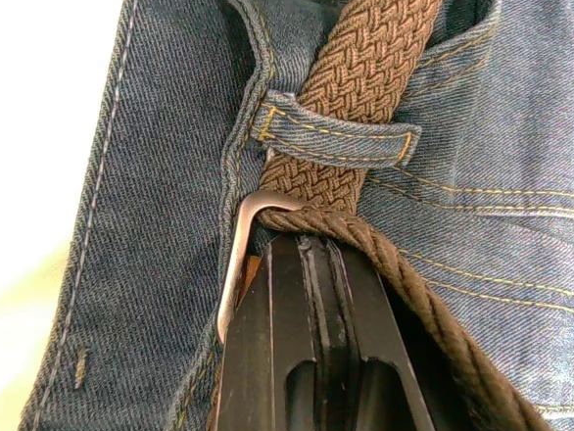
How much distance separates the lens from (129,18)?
97 mm

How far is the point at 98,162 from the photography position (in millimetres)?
95

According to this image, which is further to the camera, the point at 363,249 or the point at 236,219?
the point at 236,219

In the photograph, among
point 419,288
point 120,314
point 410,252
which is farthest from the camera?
point 410,252

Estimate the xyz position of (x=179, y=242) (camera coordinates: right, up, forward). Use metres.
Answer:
(-0.027, -0.007, 0.098)

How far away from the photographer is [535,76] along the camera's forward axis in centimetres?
14.9

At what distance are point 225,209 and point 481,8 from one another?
99mm

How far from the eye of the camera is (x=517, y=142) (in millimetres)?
144

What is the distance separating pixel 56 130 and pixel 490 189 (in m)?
0.137

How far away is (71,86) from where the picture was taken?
0.337 ft

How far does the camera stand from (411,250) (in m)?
0.120

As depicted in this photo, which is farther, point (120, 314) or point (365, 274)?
point (120, 314)

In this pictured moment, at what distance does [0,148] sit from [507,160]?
6.28 inches

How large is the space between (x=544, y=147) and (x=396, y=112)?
0.251 ft

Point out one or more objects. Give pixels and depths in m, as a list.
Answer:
- silver buckle [238,261]: 0.092 m

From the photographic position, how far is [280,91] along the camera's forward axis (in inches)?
3.75

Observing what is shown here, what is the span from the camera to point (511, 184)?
0.140 m

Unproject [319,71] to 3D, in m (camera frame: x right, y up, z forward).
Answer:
(0.008, 0.036, 0.097)
